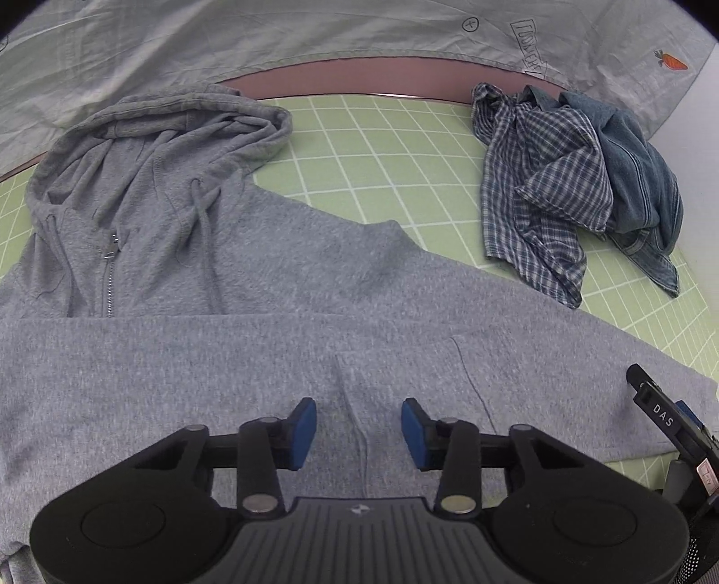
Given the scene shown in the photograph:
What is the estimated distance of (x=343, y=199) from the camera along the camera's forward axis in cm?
25.8

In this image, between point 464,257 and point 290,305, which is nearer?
point 290,305

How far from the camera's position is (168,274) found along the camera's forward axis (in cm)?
18.4

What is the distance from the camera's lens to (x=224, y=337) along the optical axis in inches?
6.86

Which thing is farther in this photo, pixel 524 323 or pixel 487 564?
pixel 524 323

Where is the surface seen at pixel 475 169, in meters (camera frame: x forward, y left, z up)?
(0.317, -0.125, 0.171)

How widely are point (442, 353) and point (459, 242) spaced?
10.9cm

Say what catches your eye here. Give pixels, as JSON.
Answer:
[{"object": "wrinkled pale sheet", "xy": [224, 40]}]

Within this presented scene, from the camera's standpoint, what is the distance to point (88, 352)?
14.9cm

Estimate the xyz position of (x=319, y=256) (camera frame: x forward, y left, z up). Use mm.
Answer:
(211, 25, 45)

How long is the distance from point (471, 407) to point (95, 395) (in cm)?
22.0

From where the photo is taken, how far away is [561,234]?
0.272 m

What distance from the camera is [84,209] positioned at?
19.9cm

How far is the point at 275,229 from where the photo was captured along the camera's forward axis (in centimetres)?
21.5

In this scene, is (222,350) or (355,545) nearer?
(355,545)

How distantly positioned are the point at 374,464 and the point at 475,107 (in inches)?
16.10

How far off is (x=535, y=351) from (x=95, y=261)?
1.076 feet

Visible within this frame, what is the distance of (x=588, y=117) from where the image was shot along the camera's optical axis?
0.243 m
